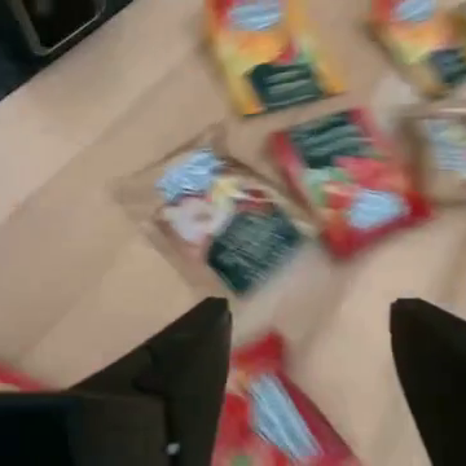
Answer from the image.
Question: The gripper tips — how far from the red tea packet at pixel 275,414?
Answer: 7.4 cm

